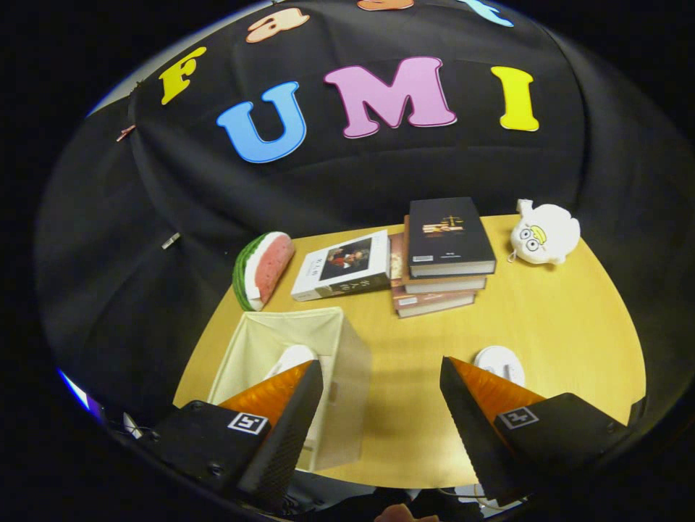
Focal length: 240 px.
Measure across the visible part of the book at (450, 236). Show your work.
Actual span ~ 16.2 cm
Endpoints: (408, 239), (486, 234)
Span in pixels = sqrt((486 - 408)**2 + (239 - 234)**2) = 78 px
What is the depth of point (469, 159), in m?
0.647
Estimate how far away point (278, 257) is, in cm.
64.0
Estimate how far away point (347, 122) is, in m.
0.568
